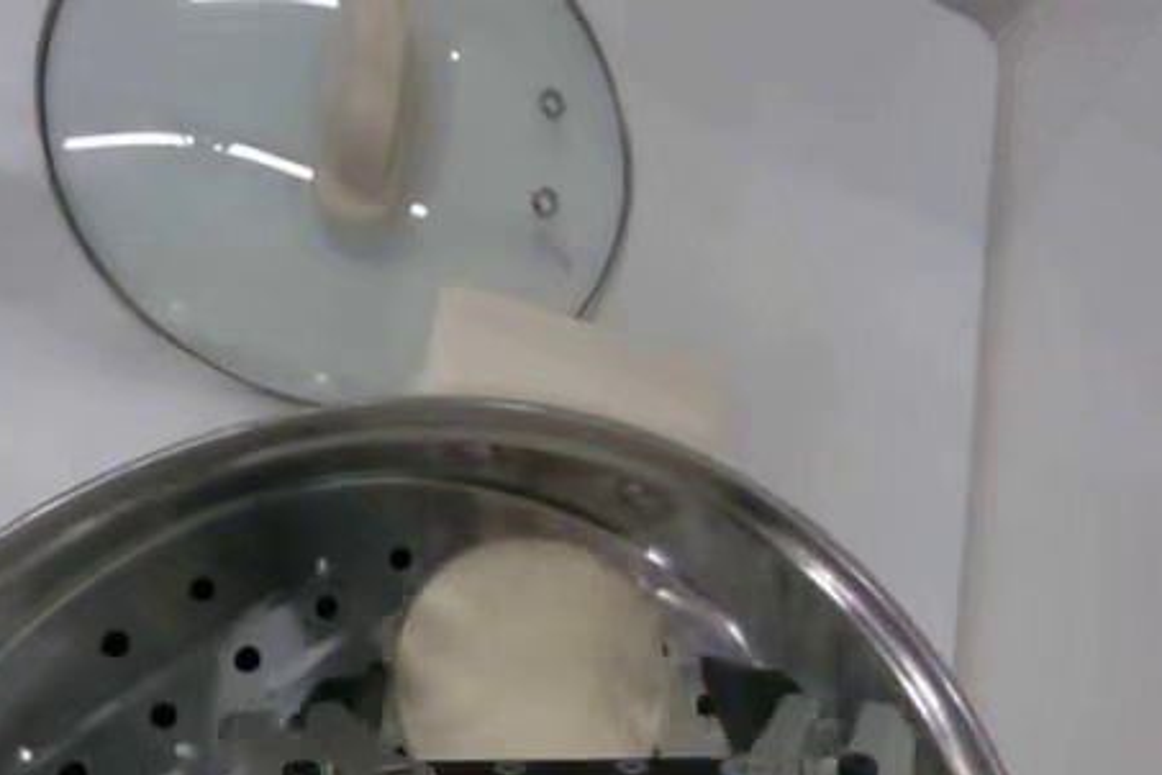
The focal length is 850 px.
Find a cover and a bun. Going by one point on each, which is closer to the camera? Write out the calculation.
Cover: at (198, 232), depth ~ 38.7 cm
Bun: at (527, 642), depth ~ 24.1 cm
Depths: 24.1 < 38.7
Closer: bun
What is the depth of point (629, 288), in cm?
44.3
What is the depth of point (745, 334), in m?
0.458
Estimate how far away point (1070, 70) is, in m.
0.506
